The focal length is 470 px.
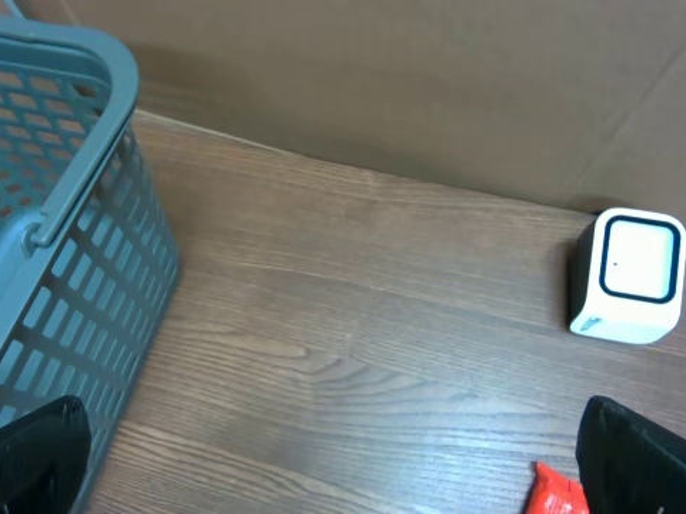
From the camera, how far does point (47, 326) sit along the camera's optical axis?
30.7 cm

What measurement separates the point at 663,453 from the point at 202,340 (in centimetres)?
50.0

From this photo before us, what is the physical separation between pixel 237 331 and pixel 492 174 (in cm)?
36.8

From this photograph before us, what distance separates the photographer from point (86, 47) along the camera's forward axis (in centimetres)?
32.5

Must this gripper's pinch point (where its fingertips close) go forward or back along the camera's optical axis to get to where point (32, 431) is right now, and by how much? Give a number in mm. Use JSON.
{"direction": "back", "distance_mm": 19}

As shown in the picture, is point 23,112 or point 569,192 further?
point 569,192

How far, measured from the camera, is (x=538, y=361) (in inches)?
20.19

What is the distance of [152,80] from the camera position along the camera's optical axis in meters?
0.623

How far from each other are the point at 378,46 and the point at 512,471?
1.473 ft

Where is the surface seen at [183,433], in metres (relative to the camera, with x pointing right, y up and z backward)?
(-0.166, -0.184, -0.475)

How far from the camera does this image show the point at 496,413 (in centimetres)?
48.8

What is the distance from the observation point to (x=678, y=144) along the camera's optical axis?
1.558 feet

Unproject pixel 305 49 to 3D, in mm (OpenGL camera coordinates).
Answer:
(-42, 227, -504)

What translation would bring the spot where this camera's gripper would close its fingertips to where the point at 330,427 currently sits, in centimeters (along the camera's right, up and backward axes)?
(-0.9, -14.3, -38.5)

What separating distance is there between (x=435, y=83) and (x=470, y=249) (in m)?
0.200

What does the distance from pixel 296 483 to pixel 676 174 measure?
517 mm

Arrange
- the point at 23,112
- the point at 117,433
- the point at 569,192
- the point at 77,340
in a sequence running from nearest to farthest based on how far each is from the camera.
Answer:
the point at 77,340
the point at 23,112
the point at 117,433
the point at 569,192

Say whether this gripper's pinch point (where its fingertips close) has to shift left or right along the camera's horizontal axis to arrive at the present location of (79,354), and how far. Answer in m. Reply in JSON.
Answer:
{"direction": "left", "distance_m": 0.203}

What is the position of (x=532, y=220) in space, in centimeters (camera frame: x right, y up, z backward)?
(23.8, 4.6, -59.3)

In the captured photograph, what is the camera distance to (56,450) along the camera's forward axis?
0.265 ft

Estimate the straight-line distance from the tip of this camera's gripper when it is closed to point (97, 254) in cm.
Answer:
31.3

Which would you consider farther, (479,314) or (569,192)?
(569,192)

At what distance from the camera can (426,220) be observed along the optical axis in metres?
0.592

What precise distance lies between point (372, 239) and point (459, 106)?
18.2 cm

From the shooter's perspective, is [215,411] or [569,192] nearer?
[215,411]

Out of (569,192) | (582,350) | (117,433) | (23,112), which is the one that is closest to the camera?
(23,112)

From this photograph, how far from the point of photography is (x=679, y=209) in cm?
55.1
